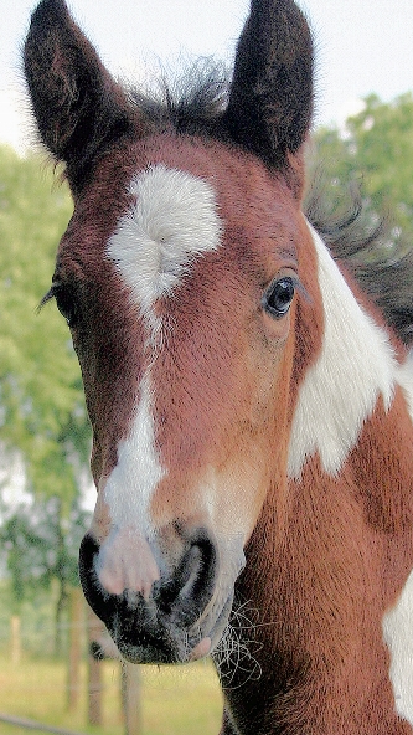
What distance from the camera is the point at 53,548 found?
24.3 meters

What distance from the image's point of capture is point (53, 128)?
280 centimetres

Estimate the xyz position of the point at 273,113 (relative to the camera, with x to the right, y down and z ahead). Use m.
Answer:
(0.19, -0.72, 2.60)

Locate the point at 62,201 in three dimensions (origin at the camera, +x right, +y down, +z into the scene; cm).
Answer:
(-340, -391, 2152)

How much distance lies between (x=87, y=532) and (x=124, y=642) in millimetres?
256

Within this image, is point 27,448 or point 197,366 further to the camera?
point 27,448

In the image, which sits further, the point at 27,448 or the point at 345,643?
the point at 27,448

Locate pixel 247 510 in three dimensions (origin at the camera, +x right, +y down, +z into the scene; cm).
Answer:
(10, 36, 231)

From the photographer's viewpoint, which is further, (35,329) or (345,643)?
(35,329)

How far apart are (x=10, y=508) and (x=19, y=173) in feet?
27.8

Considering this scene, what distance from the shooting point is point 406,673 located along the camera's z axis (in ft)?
8.66

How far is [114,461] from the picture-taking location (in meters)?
2.11

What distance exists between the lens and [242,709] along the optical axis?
8.68ft

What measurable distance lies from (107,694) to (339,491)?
14325 millimetres

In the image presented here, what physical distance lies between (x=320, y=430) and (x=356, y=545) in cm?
35

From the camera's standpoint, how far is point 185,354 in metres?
2.19

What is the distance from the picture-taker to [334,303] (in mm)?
2816

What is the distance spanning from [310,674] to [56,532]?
22380mm

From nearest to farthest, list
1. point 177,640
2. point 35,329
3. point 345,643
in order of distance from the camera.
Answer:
point 177,640
point 345,643
point 35,329

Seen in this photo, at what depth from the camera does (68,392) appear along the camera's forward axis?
20488 millimetres

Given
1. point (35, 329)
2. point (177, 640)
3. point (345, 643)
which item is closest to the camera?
point (177, 640)

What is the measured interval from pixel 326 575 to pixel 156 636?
78 centimetres

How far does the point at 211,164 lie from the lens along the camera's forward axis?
98.7 inches
